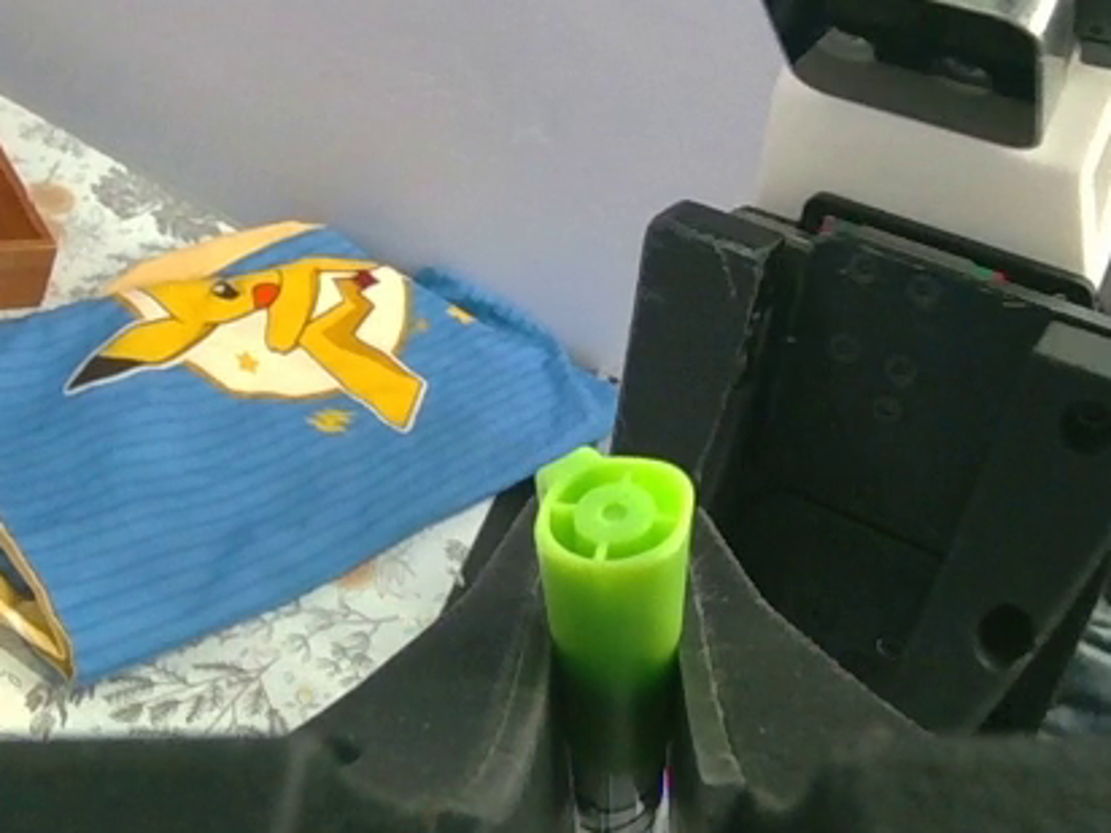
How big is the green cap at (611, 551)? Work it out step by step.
Actual size ~ 2.0 cm
Endpoints: (604, 682), (617, 459)
Size in pixels = sqrt((617 - 604)**2 + (682 - 459)**2) = 223 px
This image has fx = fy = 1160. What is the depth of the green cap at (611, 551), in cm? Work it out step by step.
Depth = focal length * actual size / size in pixels = 1160 * 2.0 / 223 = 10.4 cm
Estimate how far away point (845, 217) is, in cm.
19.5
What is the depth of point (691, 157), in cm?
83.9
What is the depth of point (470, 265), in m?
0.914
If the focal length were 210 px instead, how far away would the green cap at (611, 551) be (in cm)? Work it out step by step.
Depth = focal length * actual size / size in pixels = 210 * 2.0 / 223 = 1.9 cm
